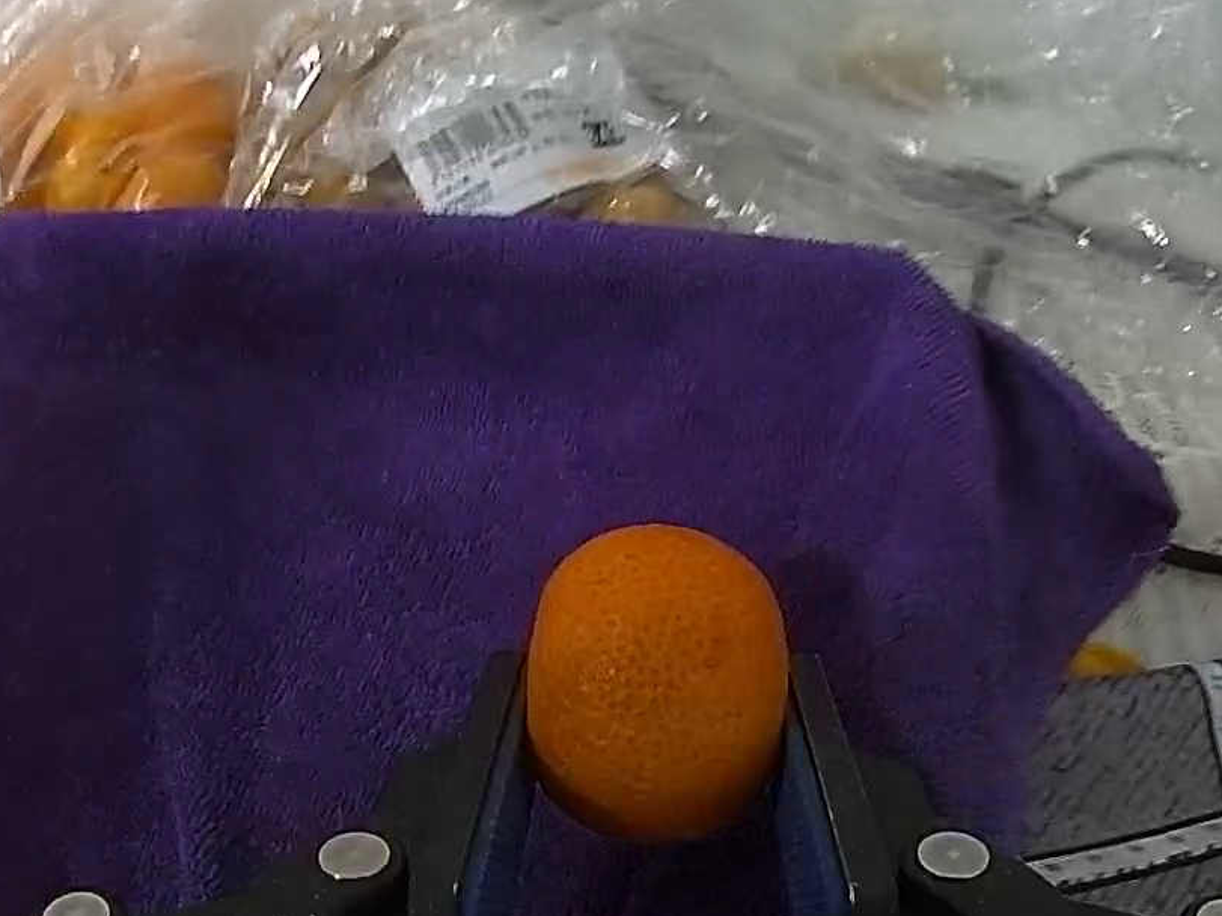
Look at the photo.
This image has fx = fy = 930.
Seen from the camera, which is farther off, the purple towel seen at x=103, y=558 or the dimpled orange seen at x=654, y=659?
The purple towel

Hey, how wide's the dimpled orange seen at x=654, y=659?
2.9 cm

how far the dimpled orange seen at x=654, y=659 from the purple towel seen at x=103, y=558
12.7 cm

